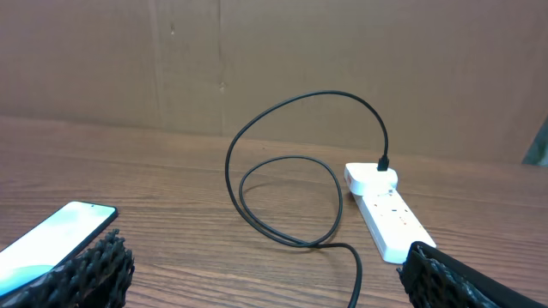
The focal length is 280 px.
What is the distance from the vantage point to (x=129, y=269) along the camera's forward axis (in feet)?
0.305

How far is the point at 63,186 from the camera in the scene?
0.431m

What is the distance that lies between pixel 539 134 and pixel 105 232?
798 millimetres

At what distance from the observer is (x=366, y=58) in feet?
1.780

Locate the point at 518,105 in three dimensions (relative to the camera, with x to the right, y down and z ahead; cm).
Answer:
(48.3, -9.7, 54.9)

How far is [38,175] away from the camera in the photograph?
1.488ft

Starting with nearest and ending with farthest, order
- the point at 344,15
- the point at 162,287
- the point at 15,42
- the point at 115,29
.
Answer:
1. the point at 162,287
2. the point at 344,15
3. the point at 115,29
4. the point at 15,42

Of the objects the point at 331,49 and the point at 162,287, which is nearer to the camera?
the point at 162,287

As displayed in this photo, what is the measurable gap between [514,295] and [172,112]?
0.654 meters

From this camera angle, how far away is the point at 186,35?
56.0 cm

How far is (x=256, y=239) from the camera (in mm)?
353

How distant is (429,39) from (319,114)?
247mm

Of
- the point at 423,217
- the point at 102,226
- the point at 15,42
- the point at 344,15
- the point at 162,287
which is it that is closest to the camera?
the point at 162,287

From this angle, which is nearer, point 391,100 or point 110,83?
point 391,100

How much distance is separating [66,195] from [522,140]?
84.8 centimetres

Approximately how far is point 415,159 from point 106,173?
0.597 metres

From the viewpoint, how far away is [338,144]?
0.626 meters

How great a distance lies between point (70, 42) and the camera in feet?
1.955

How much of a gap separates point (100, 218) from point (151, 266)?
4.36 inches

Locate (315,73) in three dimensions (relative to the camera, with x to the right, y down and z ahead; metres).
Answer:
(0.085, -0.164, 0.565)

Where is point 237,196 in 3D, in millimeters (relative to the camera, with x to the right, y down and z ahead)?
(-57, 67, 435)

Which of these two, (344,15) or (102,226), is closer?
(102,226)

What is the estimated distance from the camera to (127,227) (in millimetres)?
358
